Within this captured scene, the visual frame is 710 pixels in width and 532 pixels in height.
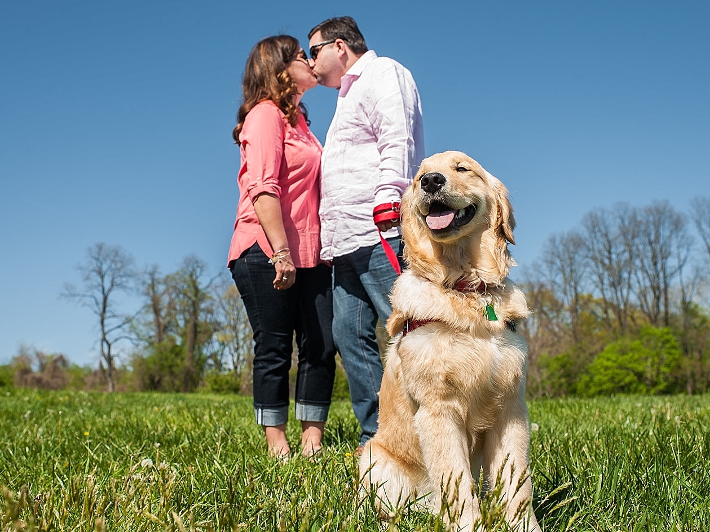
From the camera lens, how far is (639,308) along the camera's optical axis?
1369 inches

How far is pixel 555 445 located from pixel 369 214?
5.97 feet

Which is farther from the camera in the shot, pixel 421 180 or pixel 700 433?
pixel 700 433

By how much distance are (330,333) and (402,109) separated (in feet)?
5.11

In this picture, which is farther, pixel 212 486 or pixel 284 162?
pixel 284 162

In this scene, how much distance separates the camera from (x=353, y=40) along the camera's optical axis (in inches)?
155

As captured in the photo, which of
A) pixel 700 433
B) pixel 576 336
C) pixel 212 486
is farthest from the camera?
pixel 576 336

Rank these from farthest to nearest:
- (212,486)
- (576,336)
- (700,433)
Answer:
(576,336), (700,433), (212,486)

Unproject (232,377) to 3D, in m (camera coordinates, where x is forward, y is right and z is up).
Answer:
(30.00, -6.39, -5.81)

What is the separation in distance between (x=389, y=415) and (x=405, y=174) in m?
1.37

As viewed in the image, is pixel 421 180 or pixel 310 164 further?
pixel 310 164

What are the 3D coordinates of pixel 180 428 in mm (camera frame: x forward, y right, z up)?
(4660, -1413, -1314)

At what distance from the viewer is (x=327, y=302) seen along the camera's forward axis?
3.94 m

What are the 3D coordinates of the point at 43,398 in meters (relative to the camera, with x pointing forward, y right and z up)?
(10.19, -5.53, -2.34)

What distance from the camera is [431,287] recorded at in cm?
263

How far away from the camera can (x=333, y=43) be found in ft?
12.9

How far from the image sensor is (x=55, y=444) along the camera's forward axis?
3.92 metres

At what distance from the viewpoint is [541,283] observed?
32.3 m

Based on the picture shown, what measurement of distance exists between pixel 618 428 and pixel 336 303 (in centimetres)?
234

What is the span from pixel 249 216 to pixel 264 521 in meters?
2.19

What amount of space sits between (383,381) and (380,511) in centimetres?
76

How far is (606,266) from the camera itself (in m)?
35.5

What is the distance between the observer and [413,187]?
2876 millimetres
